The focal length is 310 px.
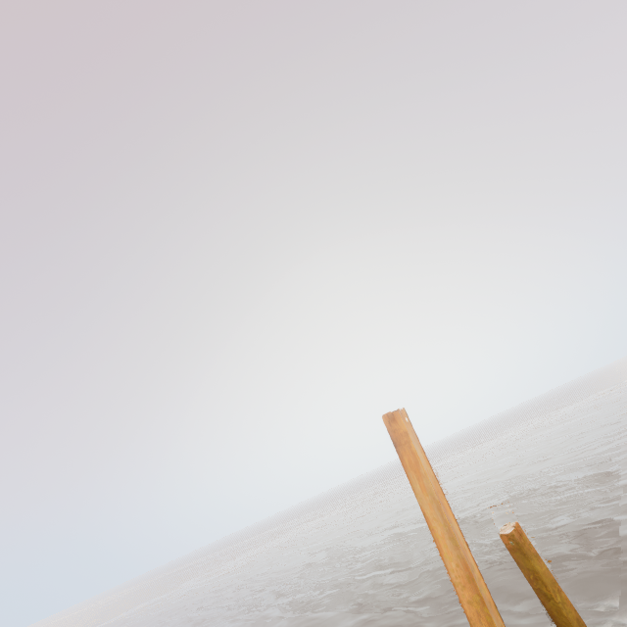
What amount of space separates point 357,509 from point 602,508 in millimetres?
55562

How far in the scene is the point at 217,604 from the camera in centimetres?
3188

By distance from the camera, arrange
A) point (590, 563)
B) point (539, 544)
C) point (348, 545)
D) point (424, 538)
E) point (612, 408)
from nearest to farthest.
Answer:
1. point (590, 563)
2. point (539, 544)
3. point (424, 538)
4. point (348, 545)
5. point (612, 408)

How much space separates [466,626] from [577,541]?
6.17m

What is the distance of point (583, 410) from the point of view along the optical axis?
56.4 m

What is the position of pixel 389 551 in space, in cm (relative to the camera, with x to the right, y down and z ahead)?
(567, 1775, 2342)

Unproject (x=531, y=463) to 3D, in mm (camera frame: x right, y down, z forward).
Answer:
(21924, 15125, 31531)

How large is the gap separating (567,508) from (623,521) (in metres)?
4.24

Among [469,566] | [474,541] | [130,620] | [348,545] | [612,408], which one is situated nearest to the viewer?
[469,566]

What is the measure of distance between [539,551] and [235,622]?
21.9 metres

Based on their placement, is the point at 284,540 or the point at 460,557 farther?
the point at 284,540

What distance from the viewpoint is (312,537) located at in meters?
50.9

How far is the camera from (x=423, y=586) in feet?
49.1

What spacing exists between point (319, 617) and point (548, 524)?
42.0 ft

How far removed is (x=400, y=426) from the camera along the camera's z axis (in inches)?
188

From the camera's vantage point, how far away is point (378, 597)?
16062mm

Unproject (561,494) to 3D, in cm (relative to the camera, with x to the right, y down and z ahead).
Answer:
(1505, 1095, 1900)

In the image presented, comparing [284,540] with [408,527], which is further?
[284,540]

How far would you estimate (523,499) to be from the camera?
70.1ft

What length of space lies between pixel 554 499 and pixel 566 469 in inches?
277

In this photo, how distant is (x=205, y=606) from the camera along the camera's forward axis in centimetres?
3356

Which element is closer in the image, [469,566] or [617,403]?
[469,566]

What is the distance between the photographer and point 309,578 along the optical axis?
26.0 m
